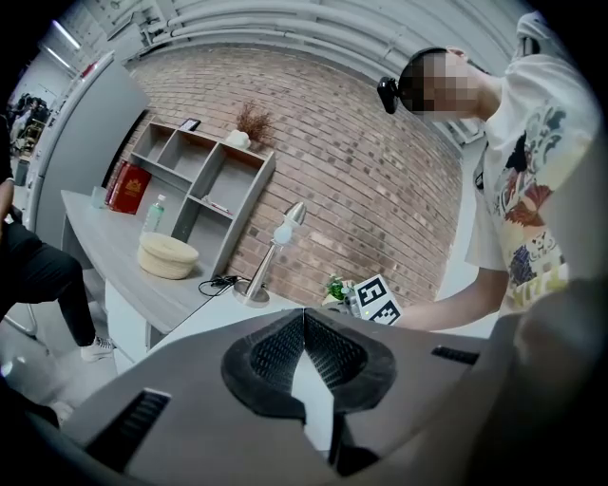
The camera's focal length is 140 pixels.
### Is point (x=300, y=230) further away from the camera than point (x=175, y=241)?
Yes

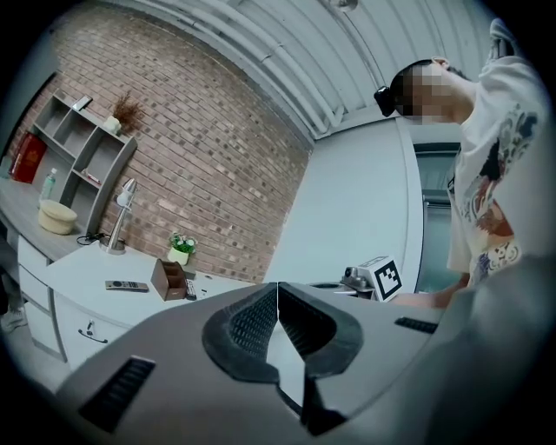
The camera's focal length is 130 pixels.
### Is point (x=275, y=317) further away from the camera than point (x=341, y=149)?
No

